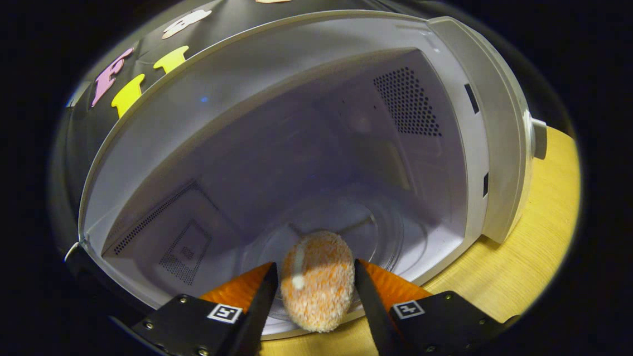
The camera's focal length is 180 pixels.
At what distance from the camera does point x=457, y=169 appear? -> 3.9 in.
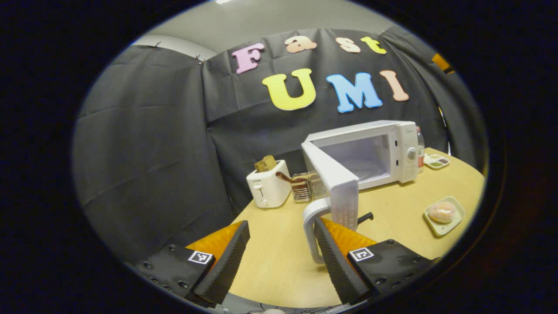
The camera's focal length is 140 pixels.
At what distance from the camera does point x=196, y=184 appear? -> 29.4 in.
